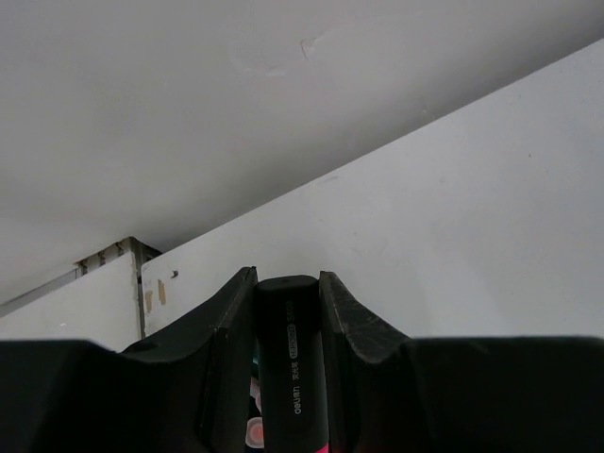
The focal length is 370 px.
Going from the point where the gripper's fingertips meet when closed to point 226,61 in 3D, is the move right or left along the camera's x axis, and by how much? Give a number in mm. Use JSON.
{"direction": "left", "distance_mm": 55}

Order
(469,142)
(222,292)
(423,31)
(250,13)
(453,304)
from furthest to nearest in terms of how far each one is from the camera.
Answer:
(469,142), (423,31), (453,304), (250,13), (222,292)

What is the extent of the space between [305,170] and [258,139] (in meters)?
0.074

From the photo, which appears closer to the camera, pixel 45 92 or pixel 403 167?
pixel 45 92

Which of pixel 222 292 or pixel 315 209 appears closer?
pixel 222 292

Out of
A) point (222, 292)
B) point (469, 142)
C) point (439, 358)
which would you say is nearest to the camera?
point (439, 358)

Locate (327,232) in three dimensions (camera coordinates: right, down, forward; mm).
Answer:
(22, 1, 351)

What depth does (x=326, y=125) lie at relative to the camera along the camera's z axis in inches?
14.50

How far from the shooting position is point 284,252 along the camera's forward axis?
14.26 inches

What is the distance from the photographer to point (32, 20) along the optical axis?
0.751ft

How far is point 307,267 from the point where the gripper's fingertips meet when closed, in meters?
0.198

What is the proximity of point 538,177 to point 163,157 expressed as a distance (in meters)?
0.329

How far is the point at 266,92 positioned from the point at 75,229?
0.884 feet

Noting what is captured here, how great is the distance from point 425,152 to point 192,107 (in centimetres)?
21.1

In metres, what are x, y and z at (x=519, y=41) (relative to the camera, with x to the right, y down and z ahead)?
(0.199, -0.176, 0.337)

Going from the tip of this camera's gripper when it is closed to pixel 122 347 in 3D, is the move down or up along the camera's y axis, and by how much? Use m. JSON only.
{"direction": "down", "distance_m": 0.108}

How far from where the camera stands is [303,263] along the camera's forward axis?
0.349 metres

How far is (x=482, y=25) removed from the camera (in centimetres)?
31.6

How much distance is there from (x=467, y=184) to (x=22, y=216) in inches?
16.98

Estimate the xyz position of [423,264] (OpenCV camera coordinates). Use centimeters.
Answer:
(9.8, 2.7, 30.6)

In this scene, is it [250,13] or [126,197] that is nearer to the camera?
[250,13]

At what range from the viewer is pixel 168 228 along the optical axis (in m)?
0.448

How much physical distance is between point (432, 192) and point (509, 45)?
6.22 inches

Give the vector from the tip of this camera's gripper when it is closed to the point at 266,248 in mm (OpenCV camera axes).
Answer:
(-32, 1, 222)

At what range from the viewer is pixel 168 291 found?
1.313 ft

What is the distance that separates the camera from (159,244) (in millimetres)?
466

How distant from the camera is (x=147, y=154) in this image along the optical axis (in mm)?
344
